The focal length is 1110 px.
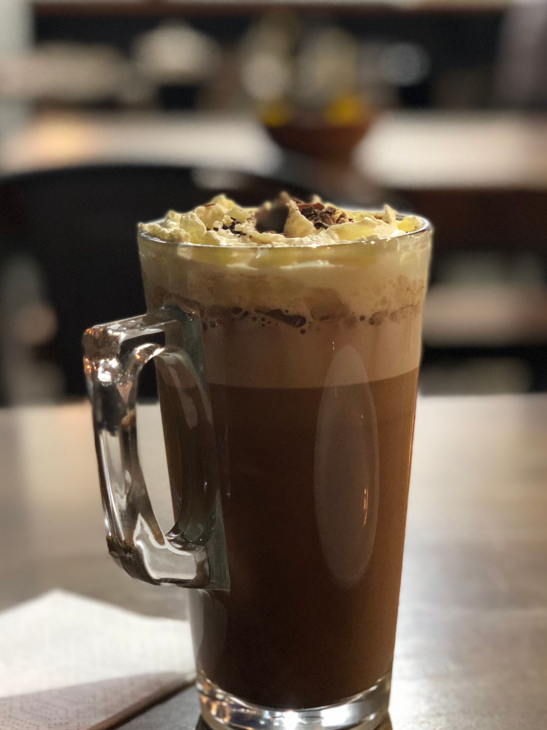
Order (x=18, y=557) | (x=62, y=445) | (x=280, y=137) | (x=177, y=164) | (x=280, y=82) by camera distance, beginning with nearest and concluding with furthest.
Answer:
(x=18, y=557) → (x=62, y=445) → (x=177, y=164) → (x=280, y=137) → (x=280, y=82)

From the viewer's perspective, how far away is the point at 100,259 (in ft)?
5.13

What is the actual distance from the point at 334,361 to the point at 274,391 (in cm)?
3

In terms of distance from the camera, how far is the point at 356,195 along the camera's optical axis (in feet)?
5.48

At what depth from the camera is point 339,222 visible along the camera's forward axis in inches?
21.2

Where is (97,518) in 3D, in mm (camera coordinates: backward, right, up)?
(-840, -133, -116)

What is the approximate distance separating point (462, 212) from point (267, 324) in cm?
204

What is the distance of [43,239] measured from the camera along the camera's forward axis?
158 cm

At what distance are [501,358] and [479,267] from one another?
0.96 meters

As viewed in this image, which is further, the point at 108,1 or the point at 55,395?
the point at 108,1

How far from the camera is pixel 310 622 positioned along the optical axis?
21.1 inches

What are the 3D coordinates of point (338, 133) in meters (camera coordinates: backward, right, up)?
(-2.50, 0.14, 0.52)

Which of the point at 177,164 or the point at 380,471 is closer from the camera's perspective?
the point at 380,471

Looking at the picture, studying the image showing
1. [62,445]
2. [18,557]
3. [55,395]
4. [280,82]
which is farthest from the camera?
[280,82]

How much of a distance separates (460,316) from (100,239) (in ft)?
6.52

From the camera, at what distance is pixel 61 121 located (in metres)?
3.33

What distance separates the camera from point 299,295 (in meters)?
0.49

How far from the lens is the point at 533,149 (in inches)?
111

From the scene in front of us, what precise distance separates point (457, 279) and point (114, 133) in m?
1.81

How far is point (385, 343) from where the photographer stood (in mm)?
519

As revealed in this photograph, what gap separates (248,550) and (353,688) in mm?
90

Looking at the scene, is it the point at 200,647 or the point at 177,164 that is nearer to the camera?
the point at 200,647

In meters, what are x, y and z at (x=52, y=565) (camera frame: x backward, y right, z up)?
(-0.76, -0.15, -0.14)
